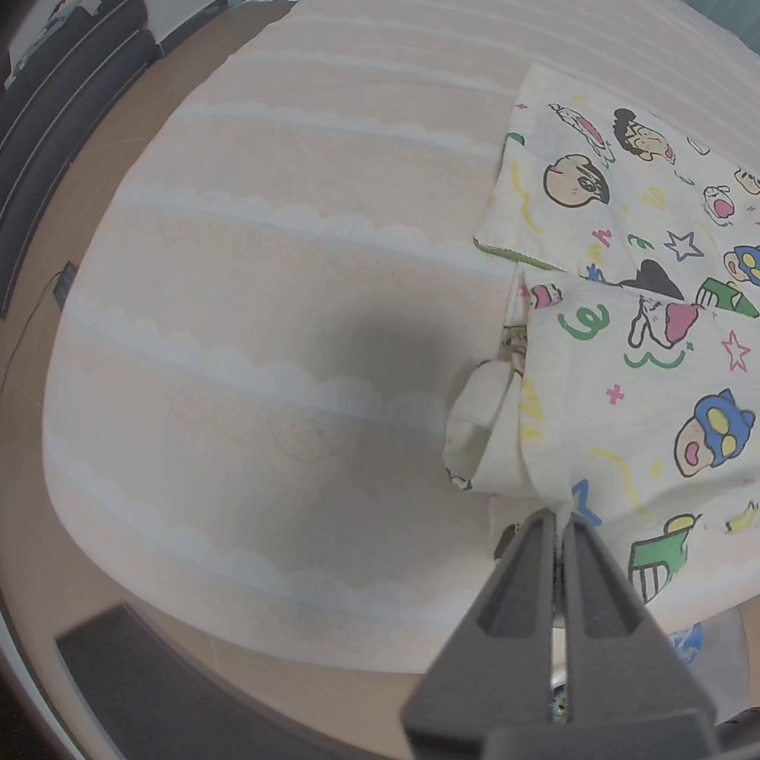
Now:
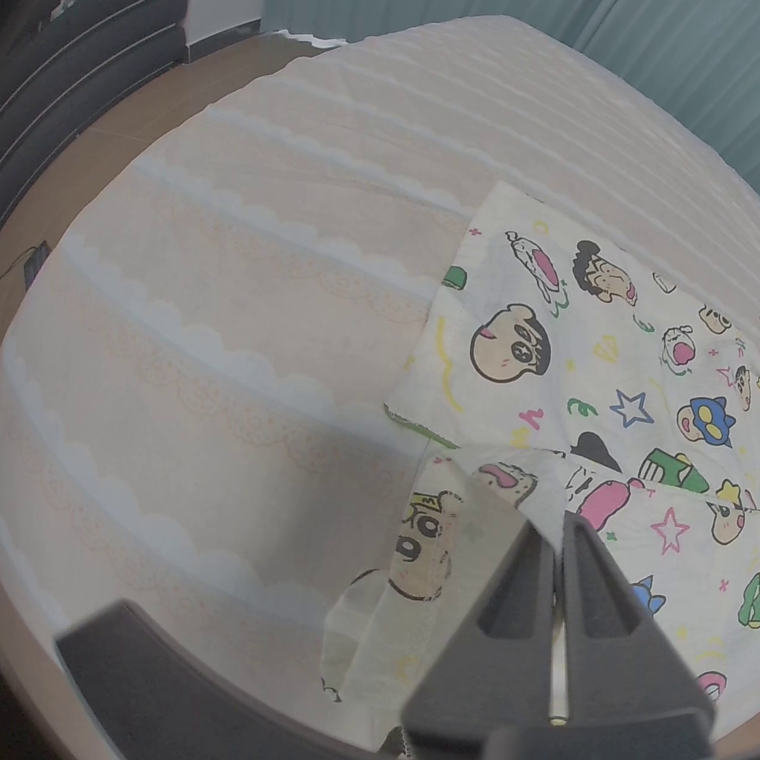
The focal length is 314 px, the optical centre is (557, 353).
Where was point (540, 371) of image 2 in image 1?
[604, 201]
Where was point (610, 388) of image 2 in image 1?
[661, 229]
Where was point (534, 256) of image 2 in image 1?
[579, 120]
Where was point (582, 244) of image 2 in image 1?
[619, 112]
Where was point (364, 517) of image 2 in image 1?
[471, 327]
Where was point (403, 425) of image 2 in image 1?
[493, 253]
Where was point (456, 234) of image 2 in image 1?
[504, 109]
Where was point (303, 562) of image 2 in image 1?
[419, 371]
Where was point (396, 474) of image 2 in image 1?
[494, 291]
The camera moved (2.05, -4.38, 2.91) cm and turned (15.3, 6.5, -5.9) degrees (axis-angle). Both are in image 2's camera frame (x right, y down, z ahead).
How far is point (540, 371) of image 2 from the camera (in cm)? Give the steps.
In image 1: (604, 201)
Lens distortion: too large to triangulate
Depth ≈ 15.4 cm
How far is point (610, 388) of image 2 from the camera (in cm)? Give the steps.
In image 1: (661, 229)
Lens distortion: too large to triangulate
Depth ≈ 18.7 cm
